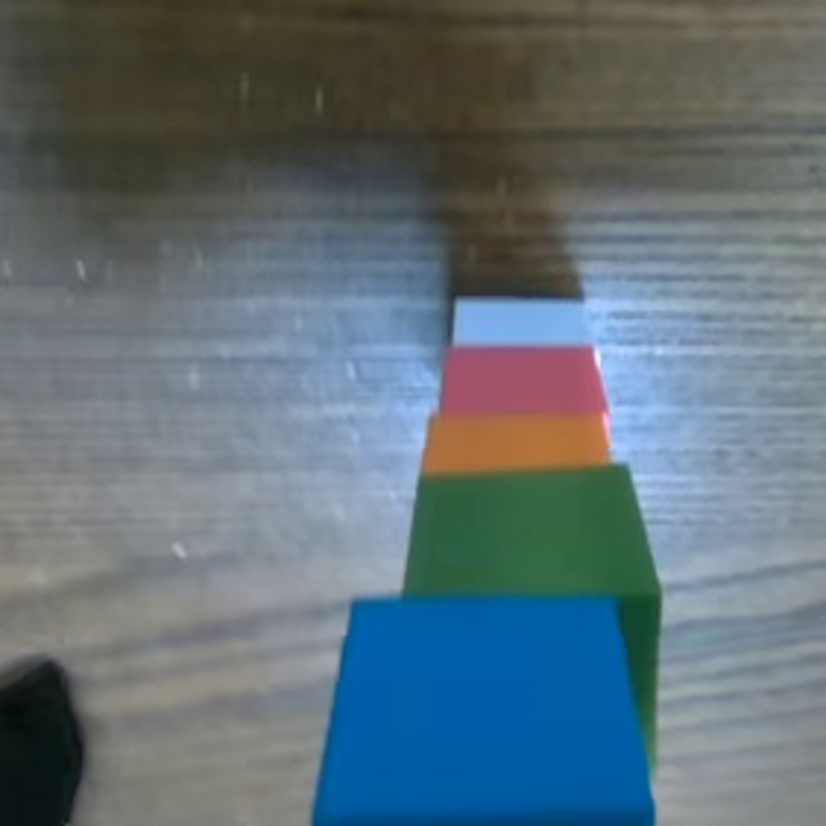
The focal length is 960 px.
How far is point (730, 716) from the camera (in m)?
0.238
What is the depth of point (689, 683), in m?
0.233
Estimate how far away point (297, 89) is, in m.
0.170
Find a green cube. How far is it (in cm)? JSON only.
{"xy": [516, 531], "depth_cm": 10.8}
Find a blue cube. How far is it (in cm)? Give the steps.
Pixel: (484, 812)
Edge pixels: (323, 768), (645, 768)
Size in the image = 645 - 323 = 322 px
Physical size ≈ 2.5 cm
Distance = focal length · physical size / size in the image = 960 · 2.5 / 322 = 7.5 cm
